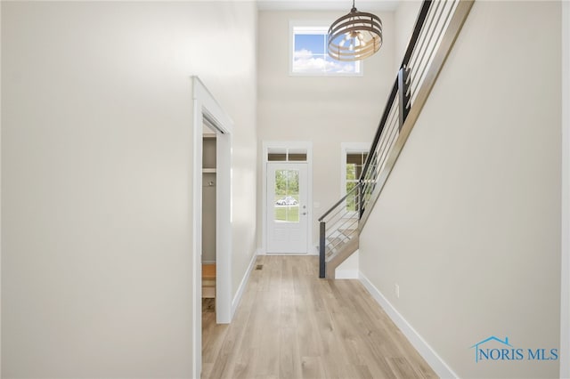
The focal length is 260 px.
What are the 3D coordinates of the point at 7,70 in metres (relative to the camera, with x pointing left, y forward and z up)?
(0.61, 0.58, 0.26)

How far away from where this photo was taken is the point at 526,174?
4.13 feet

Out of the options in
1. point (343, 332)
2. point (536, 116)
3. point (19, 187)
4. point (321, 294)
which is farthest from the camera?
point (321, 294)

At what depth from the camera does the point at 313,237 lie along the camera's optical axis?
5738 millimetres

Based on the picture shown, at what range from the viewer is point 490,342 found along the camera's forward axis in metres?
1.49

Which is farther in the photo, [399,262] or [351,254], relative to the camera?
[351,254]

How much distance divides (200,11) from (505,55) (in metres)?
1.86

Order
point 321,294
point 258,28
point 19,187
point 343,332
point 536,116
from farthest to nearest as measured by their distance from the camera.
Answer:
1. point 258,28
2. point 321,294
3. point 343,332
4. point 536,116
5. point 19,187

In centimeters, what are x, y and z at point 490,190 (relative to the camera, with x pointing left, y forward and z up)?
(-117, 149, -1)

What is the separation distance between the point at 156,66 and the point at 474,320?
2256mm

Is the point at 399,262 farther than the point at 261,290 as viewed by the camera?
No

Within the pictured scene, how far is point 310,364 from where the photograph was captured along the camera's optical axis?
6.79 feet

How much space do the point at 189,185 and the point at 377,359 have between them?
2009 millimetres

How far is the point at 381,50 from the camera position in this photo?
19.4 ft

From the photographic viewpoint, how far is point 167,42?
1277 mm

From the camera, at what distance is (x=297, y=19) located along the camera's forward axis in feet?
19.2

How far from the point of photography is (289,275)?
4301 millimetres

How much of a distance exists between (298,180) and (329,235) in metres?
1.37

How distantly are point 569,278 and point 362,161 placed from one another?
17.7 feet

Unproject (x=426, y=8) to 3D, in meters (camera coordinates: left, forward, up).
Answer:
(-1.22, 2.26, 1.57)

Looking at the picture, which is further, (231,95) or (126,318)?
(231,95)

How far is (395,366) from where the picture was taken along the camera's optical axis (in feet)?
6.73

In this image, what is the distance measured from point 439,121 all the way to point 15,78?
2285 mm
